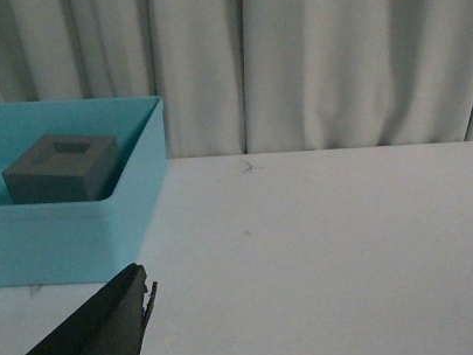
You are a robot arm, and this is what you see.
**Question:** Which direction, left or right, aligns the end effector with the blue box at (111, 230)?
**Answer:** Left.

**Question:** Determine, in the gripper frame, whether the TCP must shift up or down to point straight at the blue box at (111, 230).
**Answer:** Down.

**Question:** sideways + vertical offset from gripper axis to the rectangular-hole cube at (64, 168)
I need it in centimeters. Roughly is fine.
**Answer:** Left 23 centimeters, down 18 centimeters.

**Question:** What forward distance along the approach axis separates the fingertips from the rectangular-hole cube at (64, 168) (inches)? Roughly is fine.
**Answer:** 13 inches.

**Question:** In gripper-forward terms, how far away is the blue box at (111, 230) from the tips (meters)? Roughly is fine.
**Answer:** 0.26 meters.

